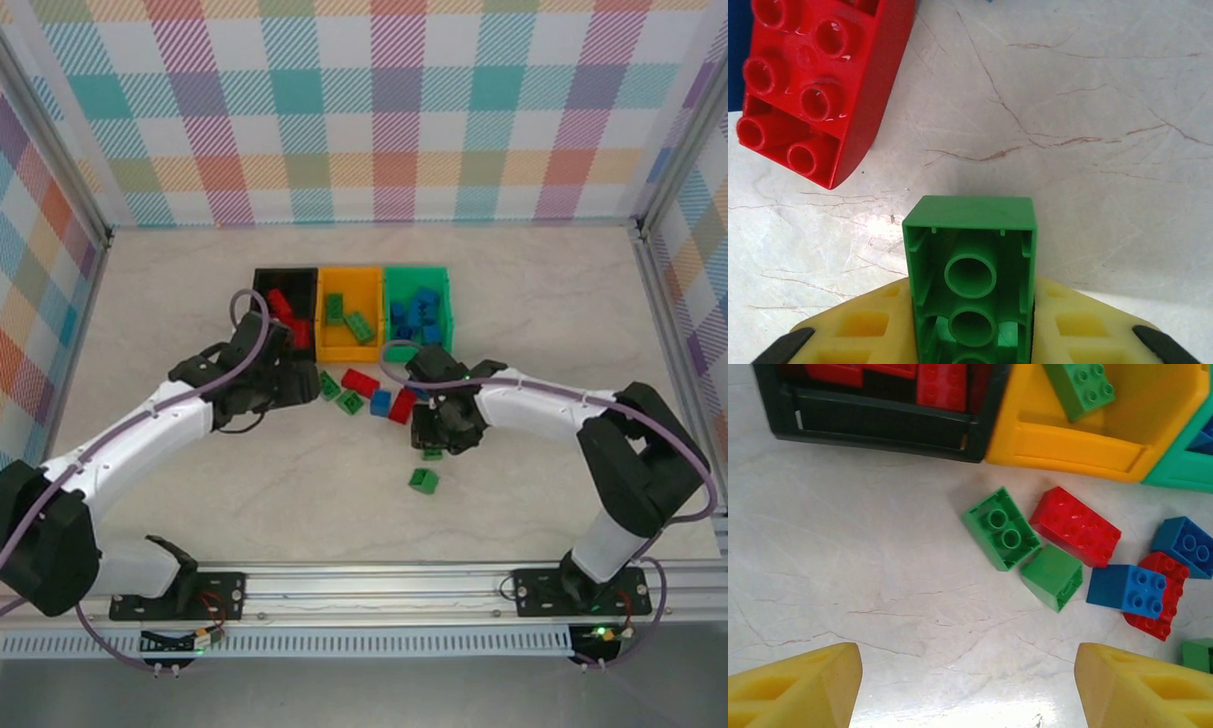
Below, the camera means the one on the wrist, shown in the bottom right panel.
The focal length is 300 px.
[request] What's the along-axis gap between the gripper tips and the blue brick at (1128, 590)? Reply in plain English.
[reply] Projected onto the approach axis, the distance from the fingertips to the blue brick at (1128, 590) comes to 9.8 cm.
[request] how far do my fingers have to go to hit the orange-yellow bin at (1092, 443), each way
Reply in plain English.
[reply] The fingertips will meet the orange-yellow bin at (1092, 443) after a gripper-frame move of 8.1 cm right, 4.8 cm up and 13.3 cm forward.
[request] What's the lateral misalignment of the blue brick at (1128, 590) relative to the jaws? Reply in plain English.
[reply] The arm's lateral step to align the jaws with the blue brick at (1128, 590) is 10.9 cm right.
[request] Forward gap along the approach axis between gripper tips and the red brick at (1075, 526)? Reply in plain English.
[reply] Only counting the approach direction, the red brick at (1075, 526) is forward of the fingertip plane by 12.8 cm.
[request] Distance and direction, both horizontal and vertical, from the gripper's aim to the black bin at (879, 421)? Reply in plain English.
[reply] Getting the TCP in line with the black bin at (879, 421) takes 4.8 cm left and 6.3 cm up.
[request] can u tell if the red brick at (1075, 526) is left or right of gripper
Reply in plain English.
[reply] To bring the tool in line with the red brick at (1075, 526), nudge it right.
